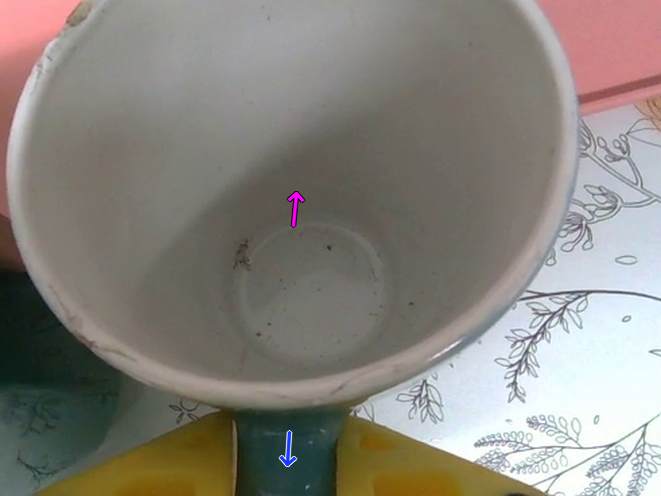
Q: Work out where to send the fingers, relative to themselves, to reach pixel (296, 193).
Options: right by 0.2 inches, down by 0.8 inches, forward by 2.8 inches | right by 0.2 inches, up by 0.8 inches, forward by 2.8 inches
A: right by 0.2 inches, up by 0.8 inches, forward by 2.8 inches
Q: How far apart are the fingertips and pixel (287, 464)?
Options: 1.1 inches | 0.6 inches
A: 0.6 inches
